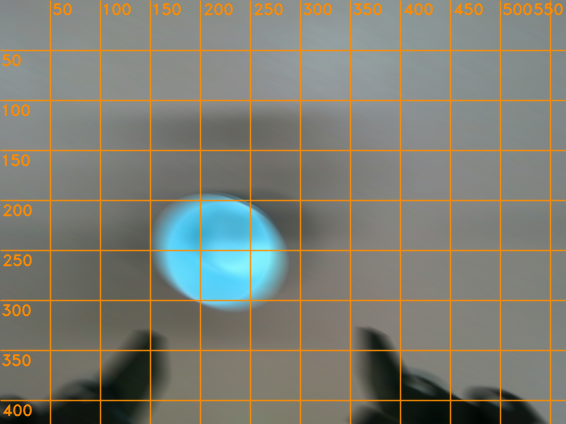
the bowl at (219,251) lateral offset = Left 0.060 m.
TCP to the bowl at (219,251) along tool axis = 0.221 m.
